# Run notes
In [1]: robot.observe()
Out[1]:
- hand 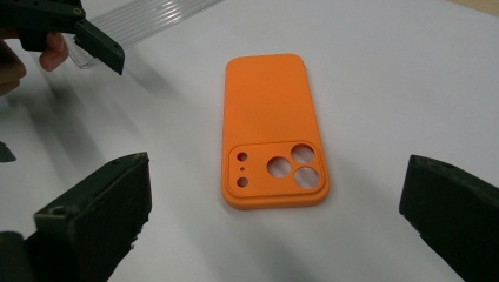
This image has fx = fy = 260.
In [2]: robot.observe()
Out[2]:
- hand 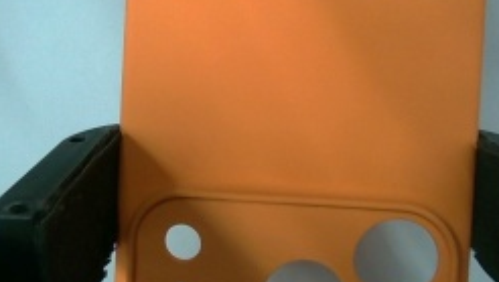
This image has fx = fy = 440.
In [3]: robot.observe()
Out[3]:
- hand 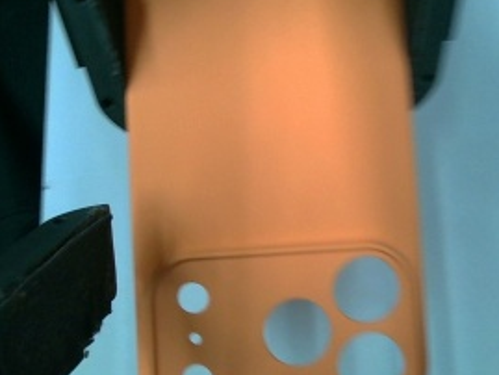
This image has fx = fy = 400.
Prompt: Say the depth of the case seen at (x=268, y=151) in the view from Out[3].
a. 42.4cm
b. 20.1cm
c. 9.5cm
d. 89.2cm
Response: c

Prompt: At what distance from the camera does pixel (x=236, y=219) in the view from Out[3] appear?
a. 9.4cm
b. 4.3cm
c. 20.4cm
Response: a

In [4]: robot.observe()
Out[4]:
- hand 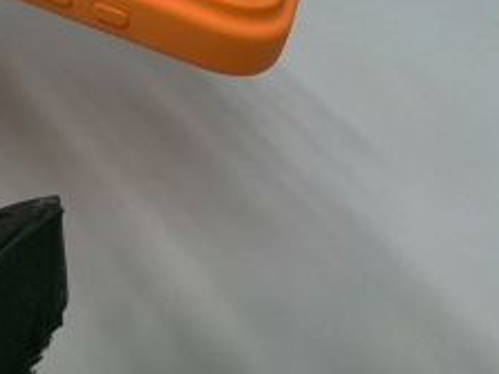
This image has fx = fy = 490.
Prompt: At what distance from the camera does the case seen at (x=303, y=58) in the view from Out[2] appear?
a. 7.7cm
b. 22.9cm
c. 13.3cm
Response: a

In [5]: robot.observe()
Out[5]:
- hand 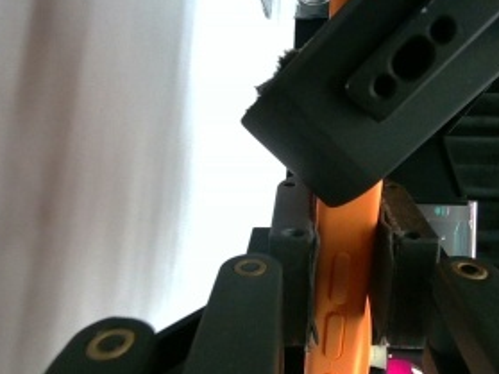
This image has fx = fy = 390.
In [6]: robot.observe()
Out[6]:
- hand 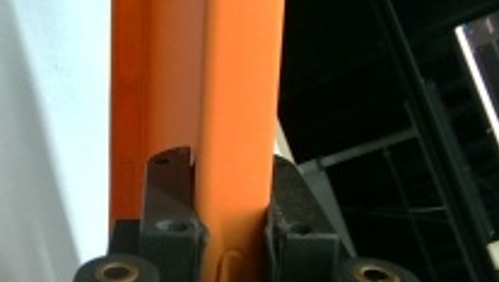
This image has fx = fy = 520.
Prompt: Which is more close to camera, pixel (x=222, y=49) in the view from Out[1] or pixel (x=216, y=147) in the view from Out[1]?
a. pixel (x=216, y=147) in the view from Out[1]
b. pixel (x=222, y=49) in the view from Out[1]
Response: a

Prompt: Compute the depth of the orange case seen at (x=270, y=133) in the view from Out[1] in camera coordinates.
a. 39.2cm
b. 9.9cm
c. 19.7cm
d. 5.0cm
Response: c

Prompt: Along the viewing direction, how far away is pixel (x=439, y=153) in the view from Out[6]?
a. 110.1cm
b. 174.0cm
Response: a

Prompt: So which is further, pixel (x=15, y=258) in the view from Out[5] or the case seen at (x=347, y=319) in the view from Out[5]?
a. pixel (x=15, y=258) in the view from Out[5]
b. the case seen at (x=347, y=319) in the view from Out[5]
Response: a

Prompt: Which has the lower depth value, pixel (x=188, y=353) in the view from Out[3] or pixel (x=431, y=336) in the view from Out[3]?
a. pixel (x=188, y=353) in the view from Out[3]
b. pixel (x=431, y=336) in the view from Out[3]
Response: a

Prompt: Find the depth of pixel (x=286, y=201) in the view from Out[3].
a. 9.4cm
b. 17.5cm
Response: a

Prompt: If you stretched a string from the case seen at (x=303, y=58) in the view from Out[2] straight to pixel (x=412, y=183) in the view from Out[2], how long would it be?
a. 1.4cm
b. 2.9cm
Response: b

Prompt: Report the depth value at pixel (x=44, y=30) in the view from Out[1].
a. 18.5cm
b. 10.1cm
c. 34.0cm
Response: a

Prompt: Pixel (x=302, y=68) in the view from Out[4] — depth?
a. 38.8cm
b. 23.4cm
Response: b

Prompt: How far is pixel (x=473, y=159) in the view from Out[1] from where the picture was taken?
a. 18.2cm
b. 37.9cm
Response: a

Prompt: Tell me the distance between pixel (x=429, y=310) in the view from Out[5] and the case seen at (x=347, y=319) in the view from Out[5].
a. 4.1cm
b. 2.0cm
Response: b

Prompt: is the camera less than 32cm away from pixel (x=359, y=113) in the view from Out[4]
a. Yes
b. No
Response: a

